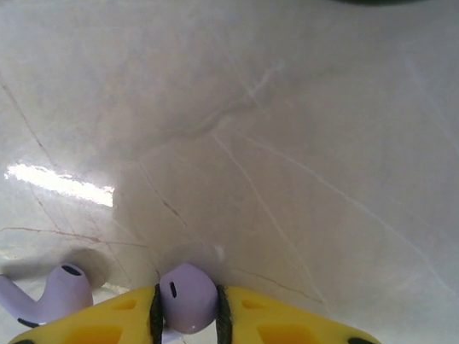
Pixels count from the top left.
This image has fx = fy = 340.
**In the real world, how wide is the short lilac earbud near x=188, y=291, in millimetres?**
For the short lilac earbud near x=188, y=291, the width is 14 millimetres.

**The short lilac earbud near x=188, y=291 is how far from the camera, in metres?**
Seen from the camera, the short lilac earbud near x=188, y=291 lies at a depth of 0.083 metres.

